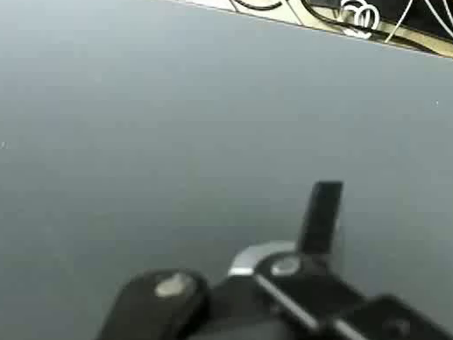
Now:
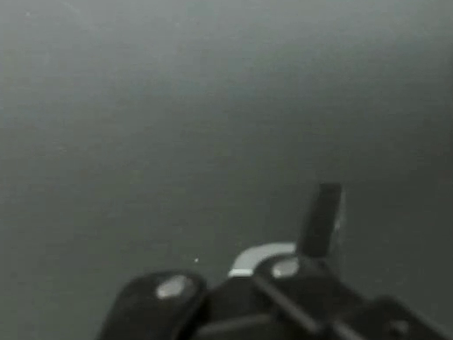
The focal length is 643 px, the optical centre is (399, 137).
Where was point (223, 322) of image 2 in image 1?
on the gripper
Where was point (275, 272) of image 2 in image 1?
on the gripper
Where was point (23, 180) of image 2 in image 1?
out of view
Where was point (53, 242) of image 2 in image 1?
out of view
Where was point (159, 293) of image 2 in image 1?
on the gripper
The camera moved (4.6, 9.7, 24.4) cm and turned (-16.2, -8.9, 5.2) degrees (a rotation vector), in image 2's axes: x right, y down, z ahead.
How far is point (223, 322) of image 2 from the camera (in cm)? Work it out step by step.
In image 1: it moves with the camera, so can't triangulate
Depth ≈ 10.9 cm
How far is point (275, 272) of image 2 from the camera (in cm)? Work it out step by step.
In image 1: it moves with the camera, so can't triangulate
Depth ≈ 11.3 cm
